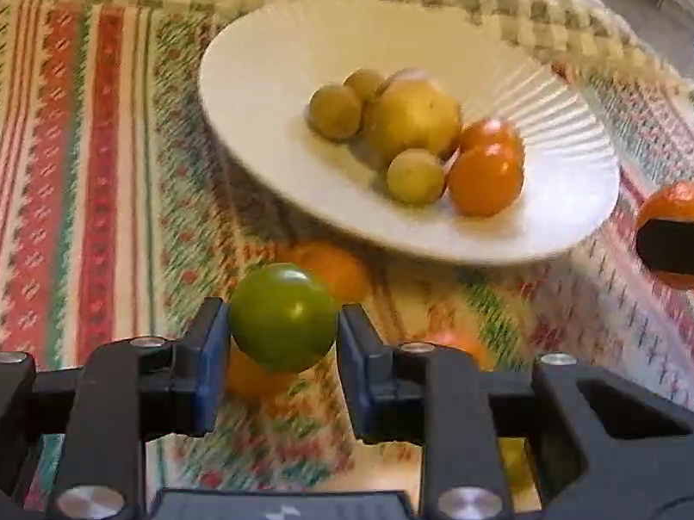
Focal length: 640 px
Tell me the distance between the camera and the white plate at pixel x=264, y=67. That's 333 mm.
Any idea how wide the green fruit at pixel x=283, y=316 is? 26 mm, roughly.
